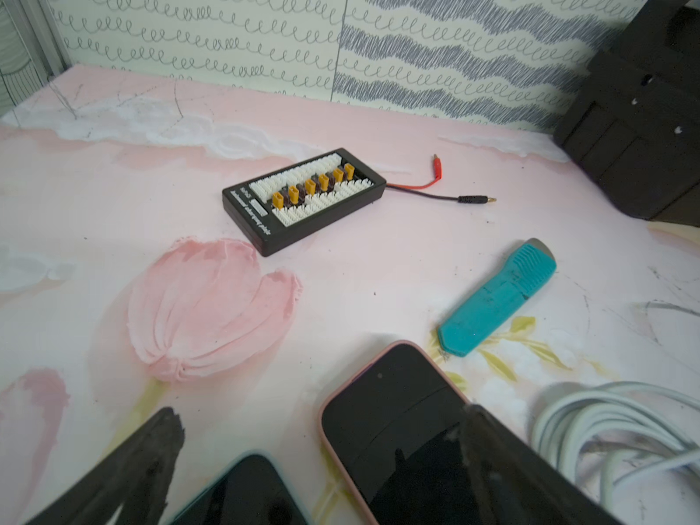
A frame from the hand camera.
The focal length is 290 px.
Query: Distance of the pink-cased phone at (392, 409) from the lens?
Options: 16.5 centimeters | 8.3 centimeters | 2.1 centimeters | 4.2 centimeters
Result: 16.5 centimeters
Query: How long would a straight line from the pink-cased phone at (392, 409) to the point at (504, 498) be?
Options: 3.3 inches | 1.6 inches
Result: 3.3 inches
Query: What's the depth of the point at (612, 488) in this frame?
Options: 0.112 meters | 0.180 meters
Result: 0.180 meters
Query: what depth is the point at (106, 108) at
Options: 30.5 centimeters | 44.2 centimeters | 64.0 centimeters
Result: 30.5 centimeters
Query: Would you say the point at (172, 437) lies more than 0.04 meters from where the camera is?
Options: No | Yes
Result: Yes
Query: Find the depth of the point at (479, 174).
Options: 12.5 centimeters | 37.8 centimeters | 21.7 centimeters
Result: 37.8 centimeters
